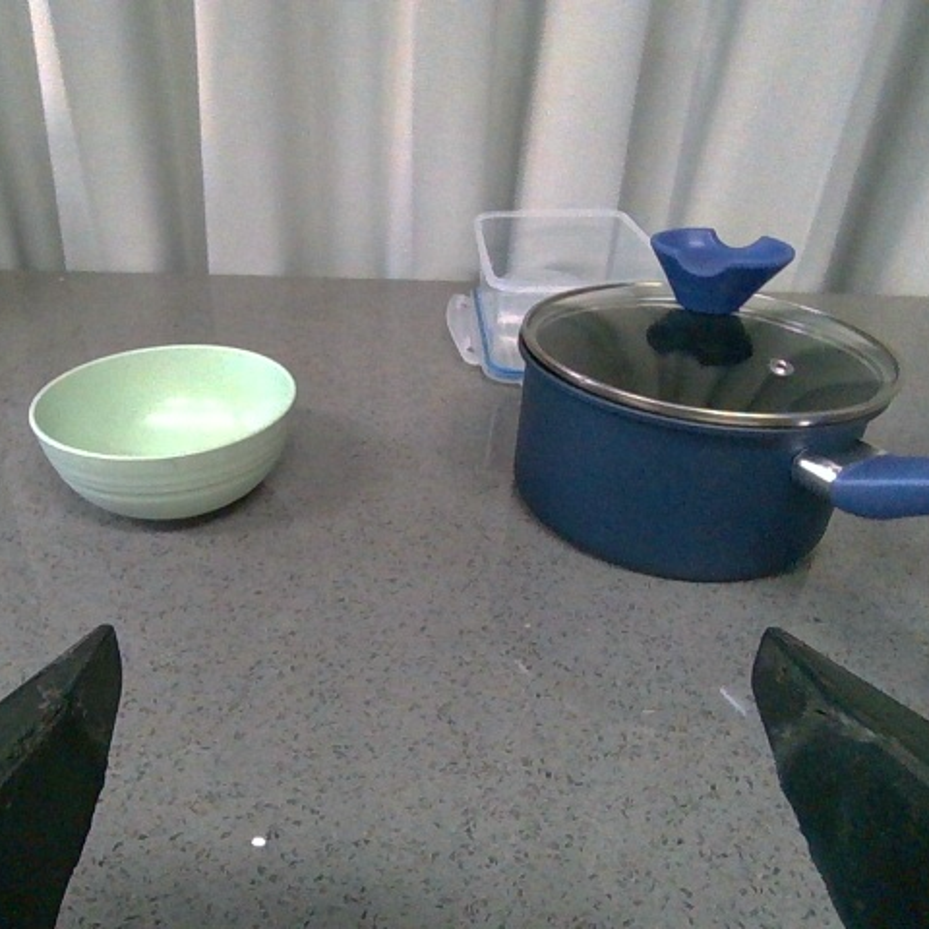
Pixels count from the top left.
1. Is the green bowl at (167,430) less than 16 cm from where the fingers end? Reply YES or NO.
NO
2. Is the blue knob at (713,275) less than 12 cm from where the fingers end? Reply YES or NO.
NO
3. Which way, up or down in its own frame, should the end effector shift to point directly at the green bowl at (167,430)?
down
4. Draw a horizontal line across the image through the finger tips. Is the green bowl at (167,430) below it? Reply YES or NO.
NO
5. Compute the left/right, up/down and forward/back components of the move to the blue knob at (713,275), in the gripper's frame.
14.6 cm right, 2.3 cm down, 25.8 cm forward
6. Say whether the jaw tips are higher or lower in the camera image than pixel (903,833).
higher
